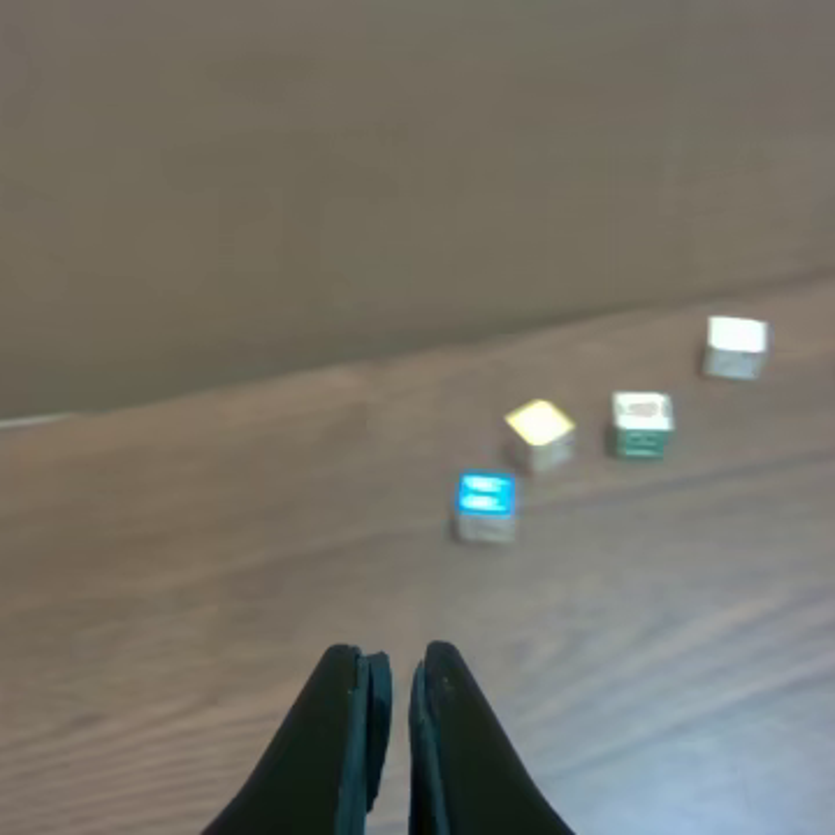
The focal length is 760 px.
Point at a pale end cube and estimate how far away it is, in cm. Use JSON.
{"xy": [734, 335], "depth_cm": 51.4}
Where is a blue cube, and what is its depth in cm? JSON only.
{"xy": [488, 488], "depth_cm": 45.8}
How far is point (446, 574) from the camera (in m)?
0.459
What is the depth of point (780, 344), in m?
0.542
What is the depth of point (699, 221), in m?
0.545
